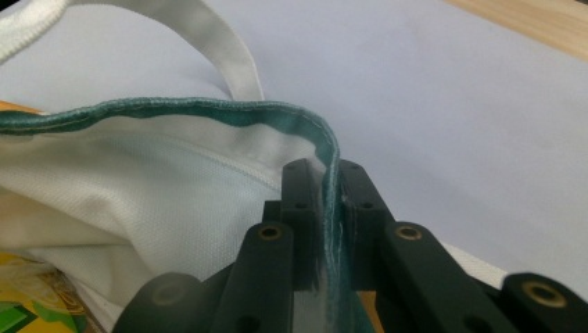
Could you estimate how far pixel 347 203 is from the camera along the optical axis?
0.083 meters

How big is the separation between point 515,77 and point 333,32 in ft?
0.360

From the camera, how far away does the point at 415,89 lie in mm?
172

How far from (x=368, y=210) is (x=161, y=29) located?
212 millimetres

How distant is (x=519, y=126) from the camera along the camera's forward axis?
15.5cm

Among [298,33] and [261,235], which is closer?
[261,235]

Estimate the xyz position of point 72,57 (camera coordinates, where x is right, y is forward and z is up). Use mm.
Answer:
(-159, 216, 79)

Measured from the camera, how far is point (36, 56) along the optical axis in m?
0.222

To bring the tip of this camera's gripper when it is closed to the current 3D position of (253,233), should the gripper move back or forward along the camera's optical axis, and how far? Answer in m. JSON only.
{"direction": "back", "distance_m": 0.041}

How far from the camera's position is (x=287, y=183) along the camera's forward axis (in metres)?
0.093

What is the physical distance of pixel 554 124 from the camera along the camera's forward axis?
15.3cm

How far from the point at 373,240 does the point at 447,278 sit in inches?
0.92

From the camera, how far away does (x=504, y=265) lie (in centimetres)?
12.8

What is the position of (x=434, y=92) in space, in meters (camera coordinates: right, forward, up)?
(0.080, 0.170, 0.042)

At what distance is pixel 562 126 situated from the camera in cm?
15.2

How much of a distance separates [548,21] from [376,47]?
0.128m

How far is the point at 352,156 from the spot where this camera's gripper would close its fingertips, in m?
0.053

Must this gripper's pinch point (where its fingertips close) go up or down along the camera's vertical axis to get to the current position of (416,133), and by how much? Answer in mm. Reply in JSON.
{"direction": "up", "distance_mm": 26}

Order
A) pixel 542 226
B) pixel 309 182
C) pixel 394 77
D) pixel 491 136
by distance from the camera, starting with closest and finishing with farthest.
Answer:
pixel 309 182 → pixel 542 226 → pixel 491 136 → pixel 394 77

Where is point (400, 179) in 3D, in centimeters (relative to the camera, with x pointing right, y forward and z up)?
(5.3, 15.0, -0.6)

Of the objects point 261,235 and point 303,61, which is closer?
point 261,235

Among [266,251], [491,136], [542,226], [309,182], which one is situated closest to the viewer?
[266,251]

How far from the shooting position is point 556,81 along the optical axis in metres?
0.164

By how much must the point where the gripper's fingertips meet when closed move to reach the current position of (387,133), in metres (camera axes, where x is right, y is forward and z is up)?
(0.042, 0.049, 0.026)

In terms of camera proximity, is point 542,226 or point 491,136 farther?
point 491,136

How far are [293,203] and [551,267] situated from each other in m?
0.121
